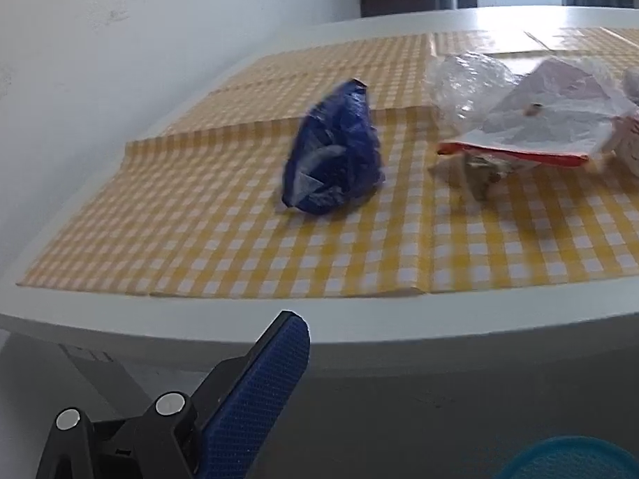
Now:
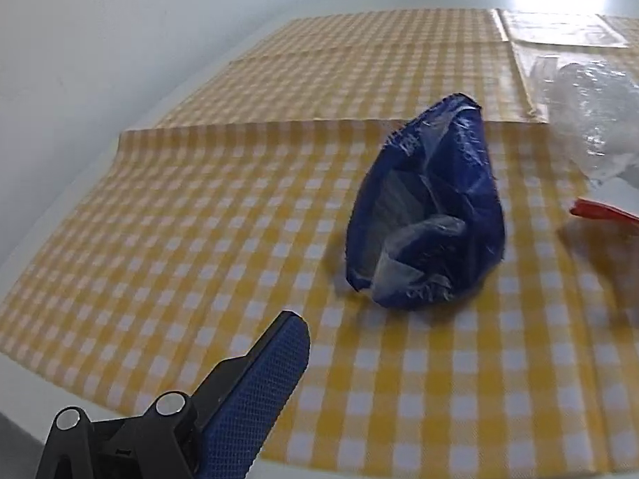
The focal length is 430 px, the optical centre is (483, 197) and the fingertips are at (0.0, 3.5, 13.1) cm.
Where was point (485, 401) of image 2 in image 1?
[355, 256]
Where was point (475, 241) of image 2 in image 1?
[352, 160]
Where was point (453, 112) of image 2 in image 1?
[348, 90]
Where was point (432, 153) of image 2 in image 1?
[333, 115]
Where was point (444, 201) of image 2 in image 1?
[336, 140]
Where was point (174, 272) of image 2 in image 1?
[170, 217]
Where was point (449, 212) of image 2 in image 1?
[337, 144]
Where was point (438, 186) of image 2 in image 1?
[333, 132]
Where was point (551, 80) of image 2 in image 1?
[437, 71]
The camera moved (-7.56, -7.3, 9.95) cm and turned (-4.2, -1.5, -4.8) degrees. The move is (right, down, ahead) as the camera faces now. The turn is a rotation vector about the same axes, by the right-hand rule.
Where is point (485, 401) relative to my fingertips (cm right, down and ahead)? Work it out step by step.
Match in image 1: (355, 256)
Lens distortion: too large to triangulate
Estimated depth ≈ 16.2 cm
Right of the camera ≈ 0.1 cm
Down from the camera ≈ 8.4 cm
From the fingertips = (right, down, depth) − fingertips = (0.1, 8.4, 16.2) − (0.0, 3.5, 13.1) = (0.1, 4.9, 3.1) cm
Between the fingers? no
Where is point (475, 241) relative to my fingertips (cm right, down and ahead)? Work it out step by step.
Match in image 1: (352, 160)
Lens distortion: small
Without the rotation = (352, 160) rotated by (4.2, 1.5, 4.8) degrees = (368, 118)
Parallax in y = 118 − 241 = -123 px
Pixels from centre = 118 − 197 = -79 px
Depth = (focal length × move down − pixels from centre × move ahead) ÷ parallax = (430 × (-7.3) − (-79) × 9.95) ÷ (-123) = (-3139 − (-786.05)) ÷ (-123) = -2352.95 ÷ (-123) = 19.1 cm
Right of the camera = (x − centre x) × depth ÷ focal length = (475 − 483) × 19.1 ÷ 430 = -0.4 cm
Down from the camera = (y − centre y) × depth ÷ focal length = (241 − 197) × 19.1 ÷ 430 = 2.0 cm
From the fingertips = (right, down, depth) − fingertips = (-0.4, 2.0, 19.1) − (0.0, 3.5, 13.1) = (-0.4, -1.5, 6.0) cm
Between the fingers? no
